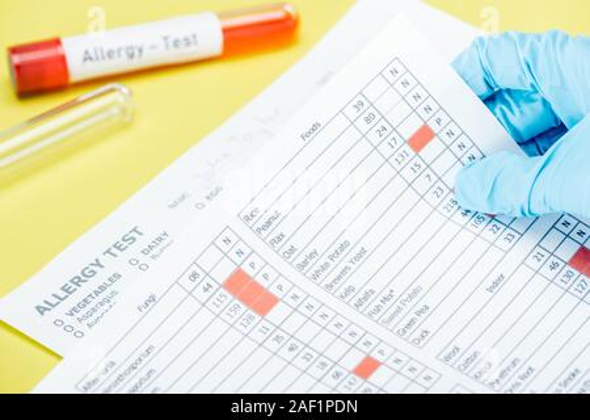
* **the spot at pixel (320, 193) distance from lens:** 0.388 m
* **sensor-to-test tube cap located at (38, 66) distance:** 0.436 m
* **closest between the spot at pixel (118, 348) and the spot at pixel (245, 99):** The spot at pixel (118, 348)
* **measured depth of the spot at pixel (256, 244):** 0.380 m
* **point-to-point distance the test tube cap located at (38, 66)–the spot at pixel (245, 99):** 0.068 m
